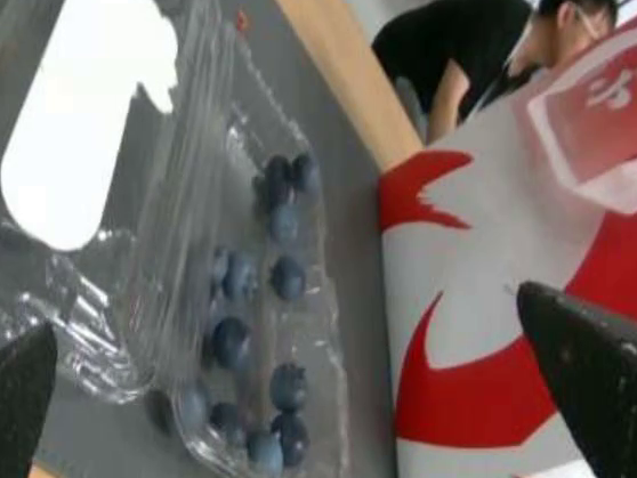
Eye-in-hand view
Input: Now determine: pixel column 291, row 445 or pixel column 382, row 309, which is farther from the camera?
Output: pixel column 382, row 309
Input: Let me know the depth of pixel column 349, row 233. [millimeters] Just the number.
Output: 472
Input: how far away is pixel column 382, row 309 from pixel column 386, row 209
[millimeters] Just the number.
Output: 101
Input: I'd like to know which is nearer the camera: pixel column 198, row 128 or pixel column 502, row 292.
Output: pixel column 198, row 128
Input: Estimate, in the real 3D scene, the distance from pixel column 502, row 292 to pixel column 291, row 445. [millimeters] Just the number.
Output: 222
Input: How much more distant than pixel column 299, row 110 is pixel column 386, row 209, in millimeters? Just the number.
Output: 89
